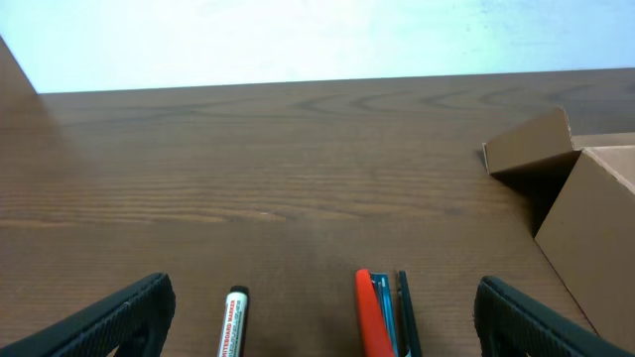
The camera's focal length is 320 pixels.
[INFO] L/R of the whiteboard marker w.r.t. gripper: left
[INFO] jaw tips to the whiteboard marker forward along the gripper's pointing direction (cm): 9.4
